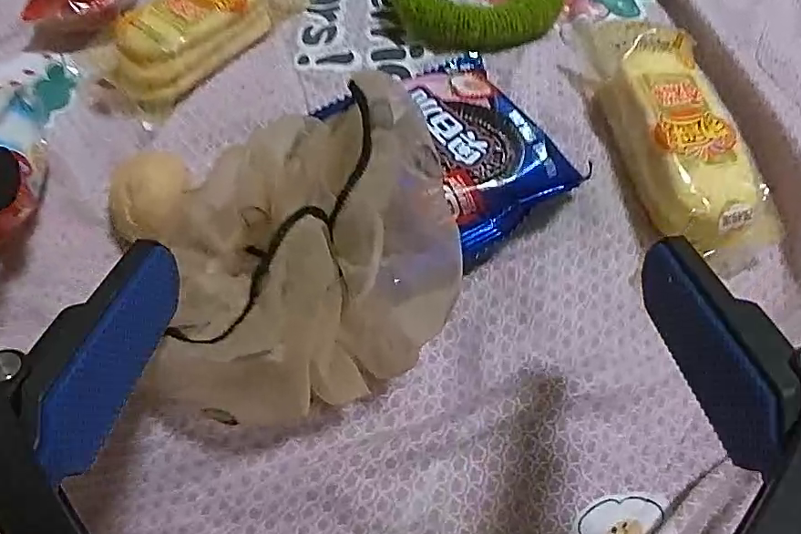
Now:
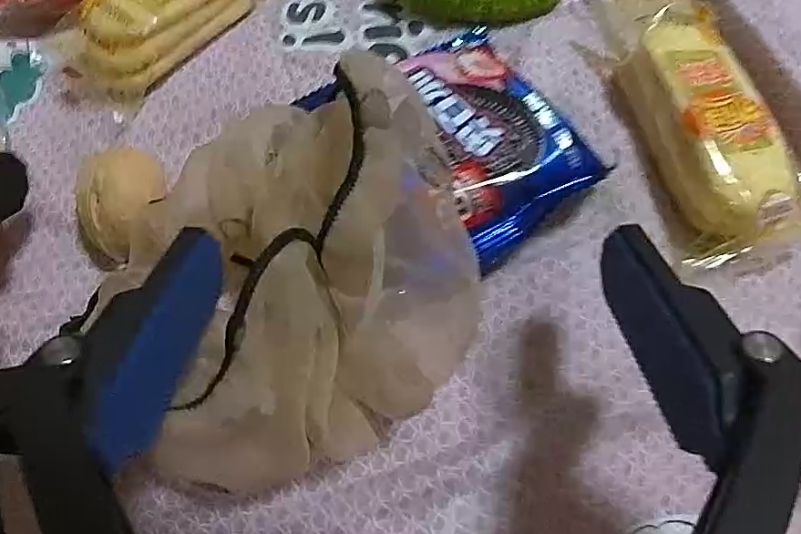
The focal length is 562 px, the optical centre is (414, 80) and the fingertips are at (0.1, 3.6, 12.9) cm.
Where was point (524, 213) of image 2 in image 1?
[505, 216]
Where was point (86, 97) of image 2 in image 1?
[117, 107]
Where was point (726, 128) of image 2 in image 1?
[693, 144]
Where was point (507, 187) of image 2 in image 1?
[490, 192]
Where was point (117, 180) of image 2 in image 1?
[148, 180]
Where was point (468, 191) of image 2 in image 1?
[456, 195]
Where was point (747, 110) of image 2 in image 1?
[715, 128]
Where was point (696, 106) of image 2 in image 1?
[666, 123]
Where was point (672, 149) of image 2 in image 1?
[643, 162]
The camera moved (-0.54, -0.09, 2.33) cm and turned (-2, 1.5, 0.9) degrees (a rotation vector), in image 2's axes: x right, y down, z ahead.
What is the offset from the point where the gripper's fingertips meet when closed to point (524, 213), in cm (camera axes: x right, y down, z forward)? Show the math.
In image 1: (505, 216)
Lens distortion: small
Corrected for the turn = (505, 216) rotated by (2, -1.5, -0.9) degrees = (491, 194)
Parallax in x = 491 − 524 = -33 px
Pixels from centre = 491 − 414 = 77 px
Depth = (focal length × move right − pixels from centre × move ahead) / parallax = (562 × (-0.54) − 77 × 2.33) / (-33) = (-303.48 − 179.41) / (-33) = -482.89 / (-33) = 14.6 cm
Right of the camera ≈ 3.0 cm
Down from the camera ≈ 3.6 cm
From the fingertips = (right, down, depth) − fingertips = (3.0, 3.6, 14.6) − (0.1, 3.6, 12.9) = (2.9, 0.0, 1.7) cm
If I closed now, would that point be between the fingertips? no
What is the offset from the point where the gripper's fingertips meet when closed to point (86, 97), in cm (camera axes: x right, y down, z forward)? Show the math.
In image 1: (117, 107)
Lens distortion: too large to triangulate
Estimated depth ≈ 18.9 cm
Right of the camera ≈ -12.6 cm
Down from the camera ≈ 0.7 cm
From the fingertips = (right, down, depth) − fingertips = (-12.6, 0.7, 18.9) − (0.1, 3.6, 12.9) = (-12.7, -2.9, 6.0) cm
If I closed now, would that point be between the fingertips? no
